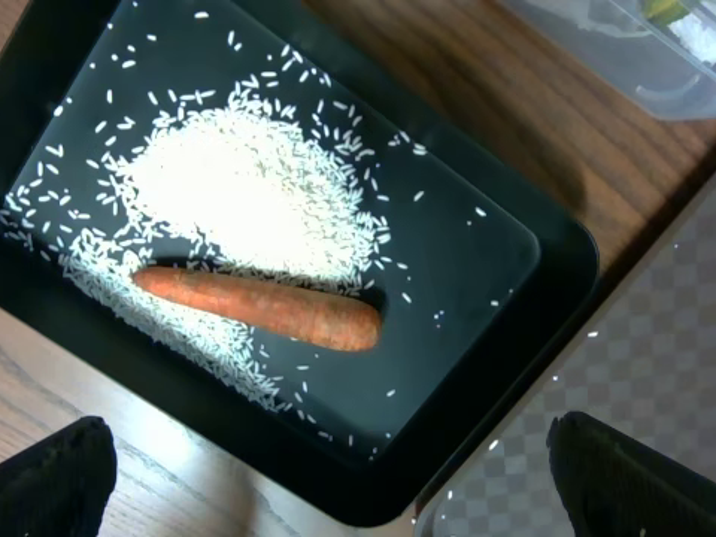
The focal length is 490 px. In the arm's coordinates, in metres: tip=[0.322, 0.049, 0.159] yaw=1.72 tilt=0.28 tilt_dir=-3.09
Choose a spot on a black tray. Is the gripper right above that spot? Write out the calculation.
Black tray: at (525, 252)
Where the gripper would land: (318, 277)
Error right in the image ≈ 0.109 m
Error up in the image ≈ 0.014 m
Image right, in the arm's axes = (cos(yaw), sin(yaw)) = (cos(1.72), sin(1.72)) = (-0.149, 0.989)
Image up, in the arm's axes = (-sin(yaw), cos(yaw)) = (-0.989, -0.149)
Move = error right * image right + error up * image up = 0.109 * (-0.149, 0.989) + 0.014 * (-0.989, -0.149) = (-0.030, 0.106) m
Target = tip + move = (0.322, 0.049) + (-0.030, 0.106) = (0.292, 0.155) m
Distance to move = sqrt((-0.030)^2 + 0.106^2) = 0.110 m
Lined up (within 0.02 m)? 0.110 >= 0.02, so no
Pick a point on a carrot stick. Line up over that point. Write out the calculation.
Carrot stick: at (330, 321)
Where the gripper would land: (318, 277)
Error right in the image ≈ 0.005 m
Error up in the image ≈ -0.019 m
Image right, in the arm's axes = (cos(yaw), sin(yaw)) = (cos(1.72), sin(1.72)) = (-0.149, 0.989)
Image up, in the arm's axes = (-sin(yaw), cos(yaw)) = (-0.989, -0.149)
Move = error right * image right + error up * image up = 0.005 * (-0.149, 0.989) + (-0.019) * (-0.989, -0.149) = (0.018, 0.008) m
Target = tip + move = (0.322, 0.049) + (0.018, 0.008) = (0.340, 0.057) m
Distance to move = sqrt(0.018^2 + 0.008^2) = 0.01970 m
Already lined up (within 0.02 m)? 0.01970 < 0.02, so yes
